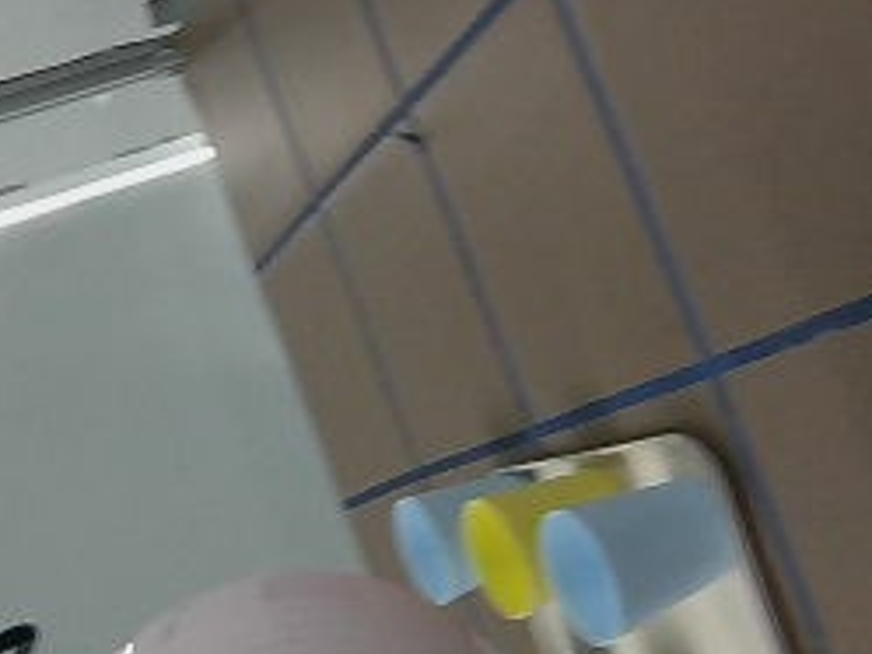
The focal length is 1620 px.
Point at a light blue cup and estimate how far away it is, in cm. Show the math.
Pixel: (632, 554)
Endpoints: (556, 590), (728, 504)
Size in pixels = √((728 - 556)² + (590 - 504)²) = 192 px
Physical size ≈ 10.5 cm
Distance from the camera = focal length × physical size / size in pixels = 1620 × 10.5 / 192 = 88.6 cm
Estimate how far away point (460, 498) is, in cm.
108.0
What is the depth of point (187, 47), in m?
1.538
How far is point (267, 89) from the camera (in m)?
1.359
